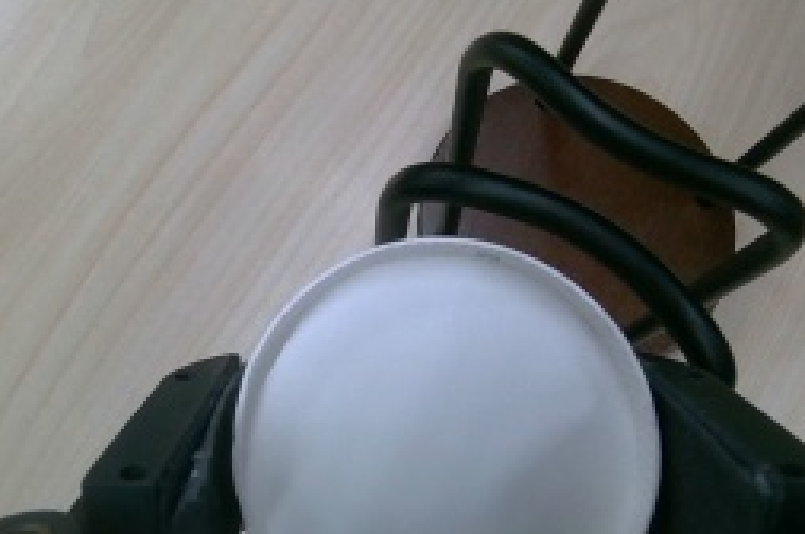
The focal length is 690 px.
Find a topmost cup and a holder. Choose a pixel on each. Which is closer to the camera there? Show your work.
Topmost cup: pixel (450, 446), depth ≈ 8.1 cm
Holder: pixel (583, 217), depth ≈ 10.8 cm
Comparison: 8.1 < 10.8
Closer to the camera: topmost cup
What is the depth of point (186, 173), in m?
0.248
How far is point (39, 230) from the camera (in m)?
0.245
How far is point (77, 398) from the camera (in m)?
0.234
